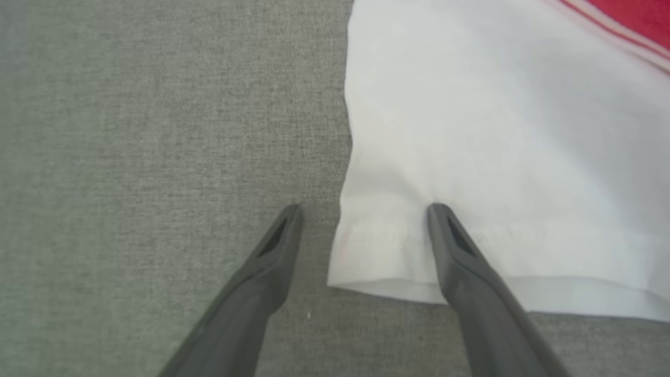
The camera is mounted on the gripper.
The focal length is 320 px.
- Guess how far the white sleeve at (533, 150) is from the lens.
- 96 mm
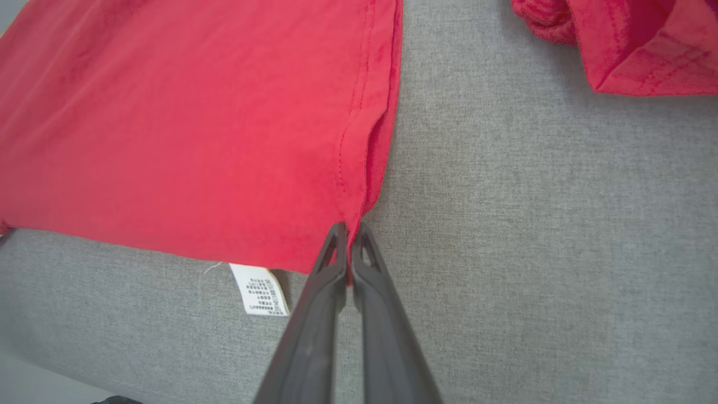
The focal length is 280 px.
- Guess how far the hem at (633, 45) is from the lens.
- 99 mm
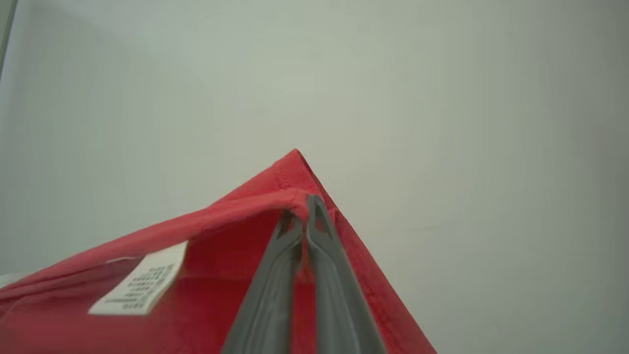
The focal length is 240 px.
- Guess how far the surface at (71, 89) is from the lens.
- 495 mm
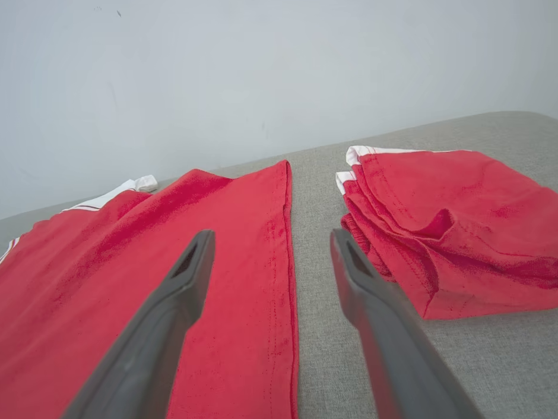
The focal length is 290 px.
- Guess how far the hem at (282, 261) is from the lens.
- 254 mm
